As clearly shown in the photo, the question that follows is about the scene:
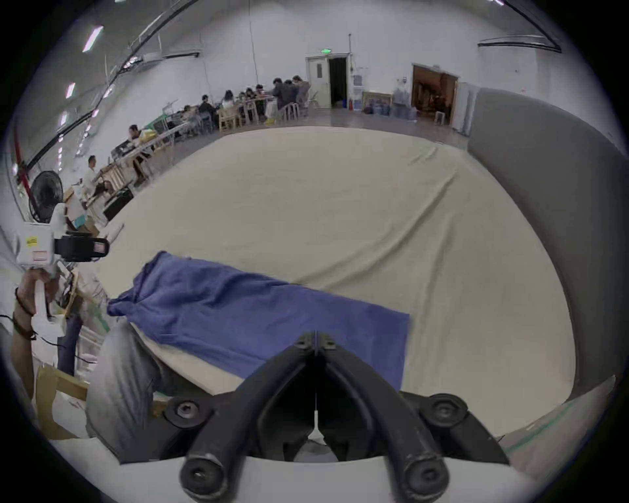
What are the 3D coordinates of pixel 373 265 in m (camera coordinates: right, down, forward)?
(0.110, 0.025, 0.335)

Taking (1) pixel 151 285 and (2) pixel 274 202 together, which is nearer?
(1) pixel 151 285

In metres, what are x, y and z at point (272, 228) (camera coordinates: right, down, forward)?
(-0.098, -0.053, 0.424)

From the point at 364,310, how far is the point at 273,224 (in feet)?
0.93

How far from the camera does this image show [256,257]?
0.37 meters

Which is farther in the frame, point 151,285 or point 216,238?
point 216,238

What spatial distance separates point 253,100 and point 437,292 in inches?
225.79

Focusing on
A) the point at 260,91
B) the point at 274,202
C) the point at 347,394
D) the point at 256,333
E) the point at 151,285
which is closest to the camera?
the point at 347,394

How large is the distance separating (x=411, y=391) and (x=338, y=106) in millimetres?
7719

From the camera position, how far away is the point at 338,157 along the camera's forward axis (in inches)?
27.45

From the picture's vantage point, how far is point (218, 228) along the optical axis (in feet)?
1.46

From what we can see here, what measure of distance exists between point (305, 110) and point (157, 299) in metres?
5.99

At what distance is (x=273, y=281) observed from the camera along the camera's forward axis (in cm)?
31.4

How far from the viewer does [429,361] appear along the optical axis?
0.21m

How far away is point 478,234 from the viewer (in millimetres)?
366

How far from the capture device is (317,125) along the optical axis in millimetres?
3514

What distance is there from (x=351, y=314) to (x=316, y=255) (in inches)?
5.38

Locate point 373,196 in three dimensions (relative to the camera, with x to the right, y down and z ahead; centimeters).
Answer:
(16.4, -15.2, 48.7)

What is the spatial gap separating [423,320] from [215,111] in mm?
6419

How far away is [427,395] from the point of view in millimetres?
177

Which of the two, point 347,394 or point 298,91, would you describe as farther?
point 298,91

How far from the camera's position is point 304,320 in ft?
0.88

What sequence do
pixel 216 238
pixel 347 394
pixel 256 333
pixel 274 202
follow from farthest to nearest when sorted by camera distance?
pixel 274 202
pixel 216 238
pixel 256 333
pixel 347 394
